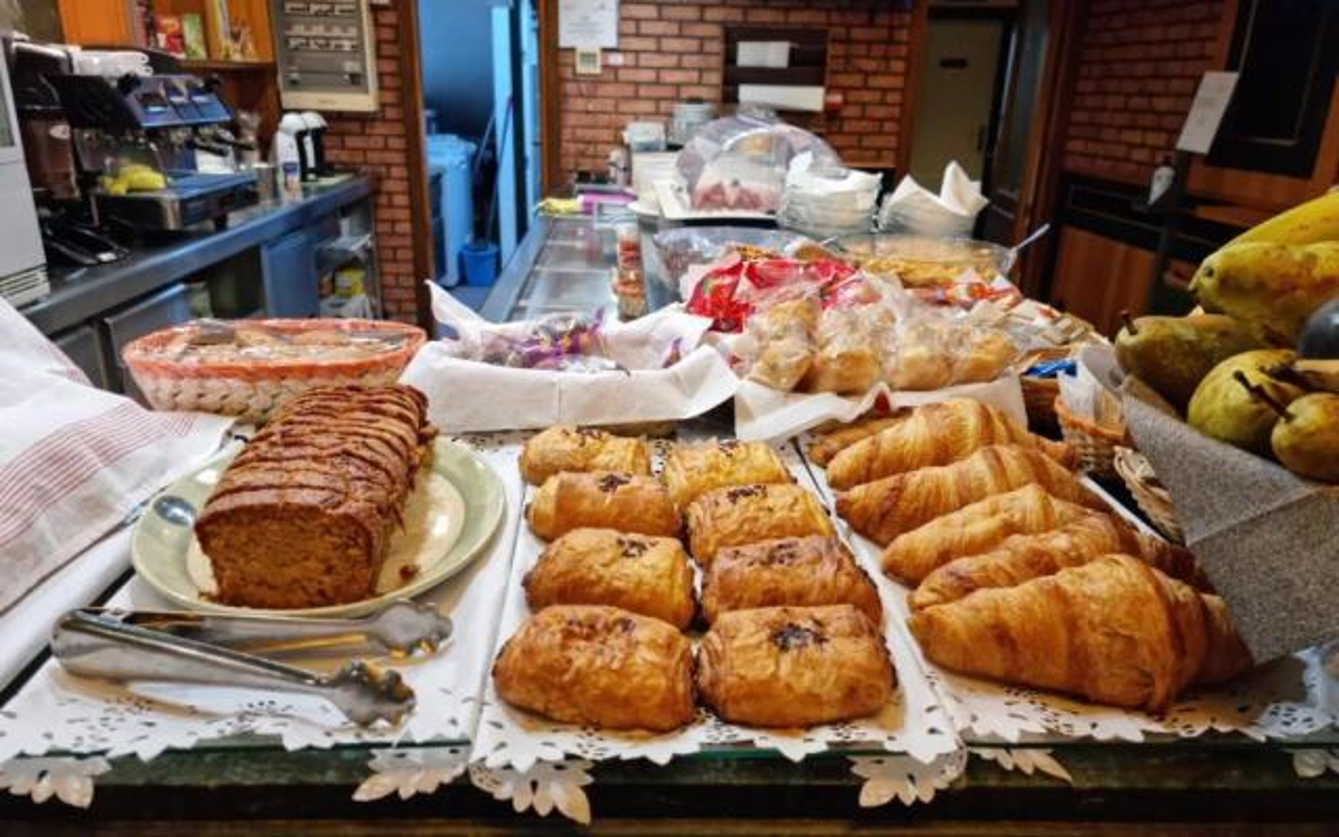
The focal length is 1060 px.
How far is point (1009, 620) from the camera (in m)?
0.538
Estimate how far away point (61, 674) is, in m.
0.530
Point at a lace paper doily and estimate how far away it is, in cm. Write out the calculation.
Location: (704, 733)
Opposite edges: (486, 699), (946, 716)
Size in pixels = √((946 − 486)² + (716 − 699)²) = 460 px
Real size ≈ 22.1 cm
Distance = focal length × real size / size in pixels = 1060 × 22.1 / 460 = 50.9 cm
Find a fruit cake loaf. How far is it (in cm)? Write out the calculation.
Location: (316, 496)
Opposite edges: (224, 601), (413, 390)
Size in pixels = √((413 − 224)² + (601 − 390)²) = 283 px
Real size ≈ 15.7 cm
Distance = focal length × real size / size in pixels = 1060 × 15.7 / 283 = 58.8 cm
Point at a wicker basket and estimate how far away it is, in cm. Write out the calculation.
Location: (260, 375)
Opposite edges: (134, 381), (417, 350)
Size in pixels = √((417 − 134)² + (381 − 350)²) = 285 px
Real size ≈ 21.6 cm
Distance = focal length × real size / size in pixels = 1060 × 21.6 / 285 = 80.3 cm
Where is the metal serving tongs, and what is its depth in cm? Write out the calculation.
Location: (243, 647)
Opposite edges: (51, 643), (432, 651)
Size in pixels = √((432 − 51)² + (651 − 643)²) = 381 px
Real size ≈ 18.8 cm
Distance = focal length × real size / size in pixels = 1060 × 18.8 / 381 = 52.3 cm
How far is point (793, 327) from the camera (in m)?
0.876
